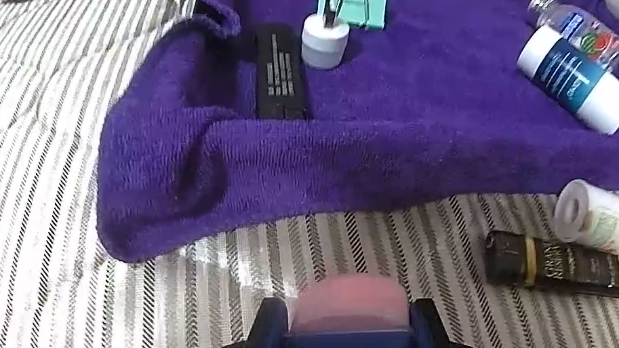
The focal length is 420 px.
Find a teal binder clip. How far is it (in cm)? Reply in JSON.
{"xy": [357, 5], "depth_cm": 23.1}
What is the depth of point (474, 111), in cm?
20.9
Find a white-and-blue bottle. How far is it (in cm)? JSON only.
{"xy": [577, 79], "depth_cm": 20.6}
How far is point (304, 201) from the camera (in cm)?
15.8
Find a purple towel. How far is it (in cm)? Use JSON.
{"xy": [422, 147], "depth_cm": 14.9}
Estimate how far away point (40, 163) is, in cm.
15.5
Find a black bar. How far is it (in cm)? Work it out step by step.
Pixel: (283, 72)
Endpoints: (255, 72), (303, 70)
Size in the image = √((303 - 255)² + (72 - 70)²) = 48 px
Physical size ≈ 2.3 cm
Distance from the camera = focal length × physical size / size in the image = 420 × 2.3 / 48 = 20.1 cm
